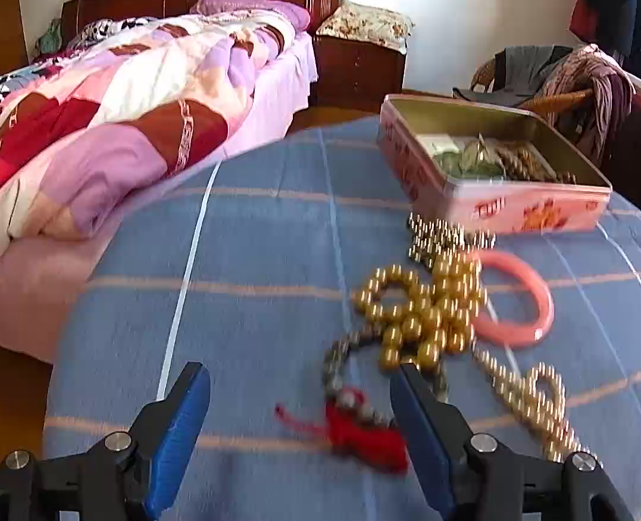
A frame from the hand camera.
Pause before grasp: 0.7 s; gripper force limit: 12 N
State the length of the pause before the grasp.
The pause before the grasp is 0.7 s.

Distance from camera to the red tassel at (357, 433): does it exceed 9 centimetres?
Yes

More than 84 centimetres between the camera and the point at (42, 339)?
No

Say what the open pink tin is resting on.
The open pink tin is resting on a blue checked cloth.

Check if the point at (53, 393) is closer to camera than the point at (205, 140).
Yes

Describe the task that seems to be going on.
The gripper seems to be sorting beaded jewellery, perhaps to put it into the tin.

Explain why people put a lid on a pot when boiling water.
A lid traps heat, so the water boils faster.

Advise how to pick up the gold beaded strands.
Lift slowly to avoid tangling or snapping them.

